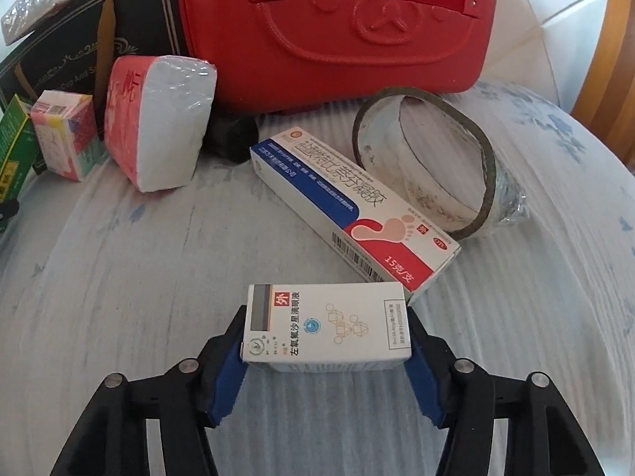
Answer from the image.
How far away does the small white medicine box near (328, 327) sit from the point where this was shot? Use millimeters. The small white medicine box near (328, 327) sits about 93mm away.
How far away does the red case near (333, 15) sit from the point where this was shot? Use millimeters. The red case near (333, 15) sits about 148mm away.
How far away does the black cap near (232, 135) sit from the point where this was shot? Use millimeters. The black cap near (232, 135) sits about 172mm away.
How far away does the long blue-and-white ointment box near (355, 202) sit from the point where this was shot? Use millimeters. The long blue-and-white ointment box near (355, 202) sits about 136mm away.
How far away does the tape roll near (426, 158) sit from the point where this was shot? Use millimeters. The tape roll near (426, 158) sits about 194mm away.
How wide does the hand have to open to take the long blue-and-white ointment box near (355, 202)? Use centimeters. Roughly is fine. Probably around 4cm.
